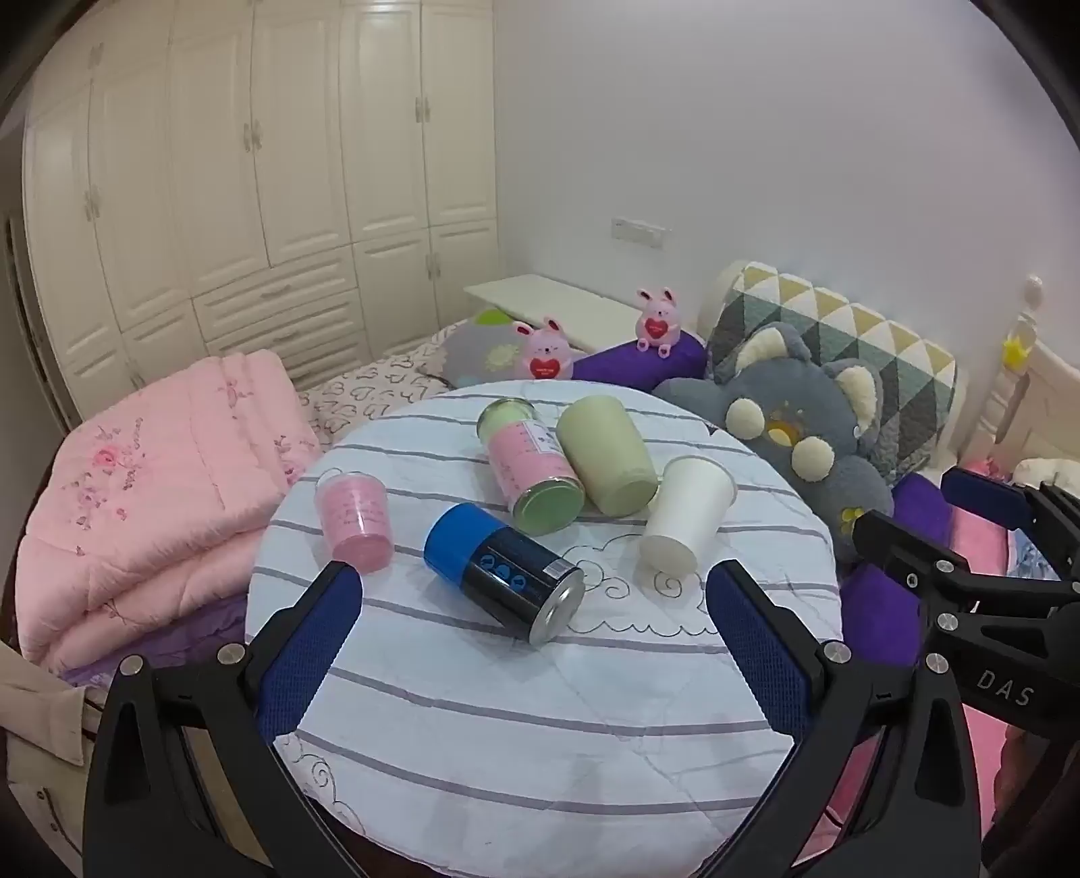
If crop_x is updated from the pink-labelled canister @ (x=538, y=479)'s center x to the small pink cup @ (x=350, y=501)'s center x, does the crop move toward the left or right?
Answer:
left
Does nudging the small pink cup @ (x=350, y=501) on its left side, as the camera sees it, move it farther or closer, relative to the white paper cup @ (x=699, y=492)?
Answer:
closer
